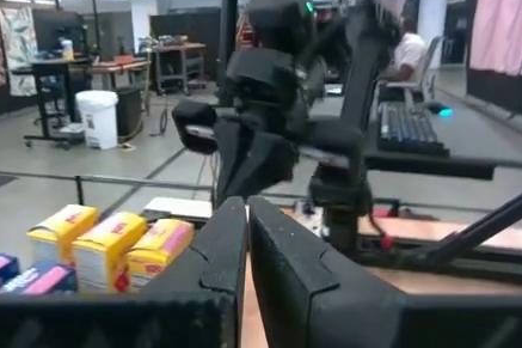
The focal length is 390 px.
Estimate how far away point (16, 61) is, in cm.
539.2
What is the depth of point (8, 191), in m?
3.145
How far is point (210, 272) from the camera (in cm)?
6.5
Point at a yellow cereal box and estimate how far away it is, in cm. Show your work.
Pixel: (166, 238)
Opposite edges: (130, 277), (183, 222)
Apparent size = √((183 - 130)² + (277 - 222)²) = 76 px
Actual size ≈ 7.5 cm
Distance from the camera = focal length × actual size / apparent size = 390 × 7.5 / 76 = 38.5 cm
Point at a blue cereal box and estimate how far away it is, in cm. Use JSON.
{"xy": [47, 279], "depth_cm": 32.2}
